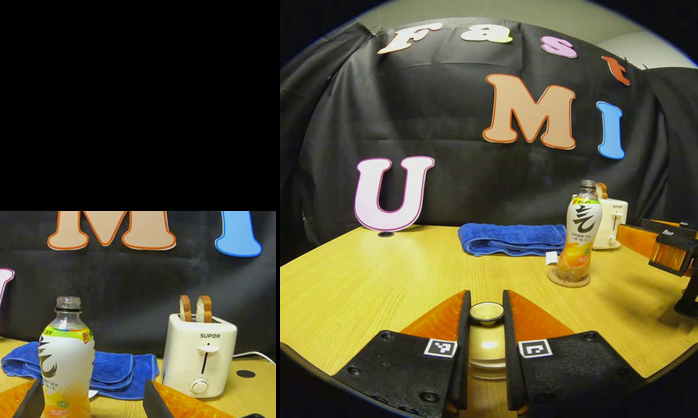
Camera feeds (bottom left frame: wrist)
Q: Taking 8 centimetres as the threshold, is the single orange-drink plastic bottle @ (66, 367) beyond it from the camera? Format: JSON
A: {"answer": true}
Q: Quick one: depth of the point at (221, 277) in cm? Format: JSON
A: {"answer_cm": 45.6}
Q: Let me know the depth of the point at (111, 405). (in cm) Format: JSON
A: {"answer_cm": 27.8}
Q: Is the gap between the camera and the point at (138, 250) smaller than 30 centimetres? Format: JSON
A: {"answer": false}
Q: How far away does the point at (18, 251) sit from the point where this was shot in cm? Format: JSON
A: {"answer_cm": 47.1}
Q: camera to the point at (225, 264) distance pls
(in cm) Format: JSON
A: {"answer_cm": 44.7}
Q: Give me the direct distance from the single orange-drink plastic bottle @ (66, 367) to the point at (221, 277). (in cm) Format: JSON
A: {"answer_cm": 42.2}
Q: Distance between the point at (111, 405) and the point at (138, 250) please
(in cm) Format: JSON
A: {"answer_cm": 37.1}
